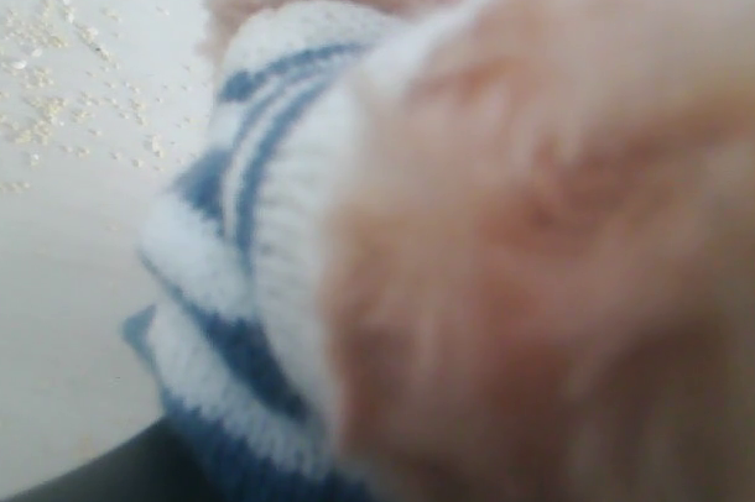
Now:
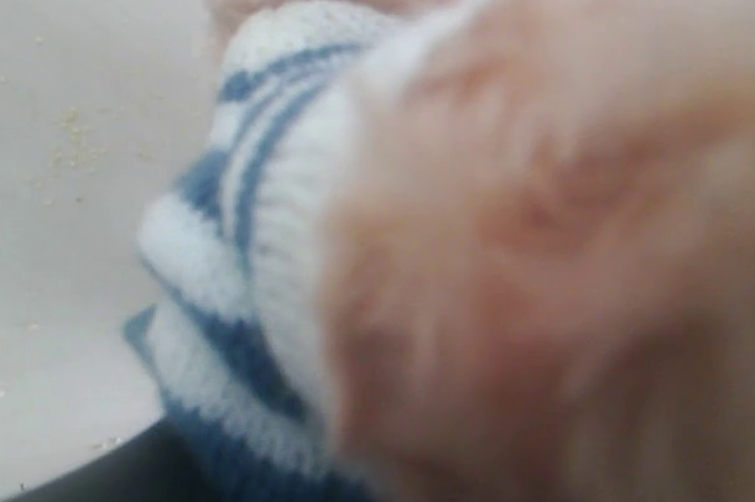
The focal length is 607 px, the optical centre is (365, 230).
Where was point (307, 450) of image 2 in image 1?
moved
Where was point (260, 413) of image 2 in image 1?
moved
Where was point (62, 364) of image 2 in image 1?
out of view
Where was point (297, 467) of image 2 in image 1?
moved
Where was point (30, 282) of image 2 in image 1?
out of view
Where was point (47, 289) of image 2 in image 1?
out of view
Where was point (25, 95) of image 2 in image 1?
[39, 440]
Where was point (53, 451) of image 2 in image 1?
out of view
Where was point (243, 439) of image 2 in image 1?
moved
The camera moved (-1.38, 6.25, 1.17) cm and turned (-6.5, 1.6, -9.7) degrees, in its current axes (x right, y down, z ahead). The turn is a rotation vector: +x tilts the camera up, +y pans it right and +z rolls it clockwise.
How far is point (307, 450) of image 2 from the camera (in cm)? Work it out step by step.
Match in image 1: it moved, so can't triangulate
Depth by eye ≈ 7.2 cm
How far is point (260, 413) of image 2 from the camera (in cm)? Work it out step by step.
Match in image 1: it moved, so can't triangulate
Depth by eye ≈ 7.4 cm
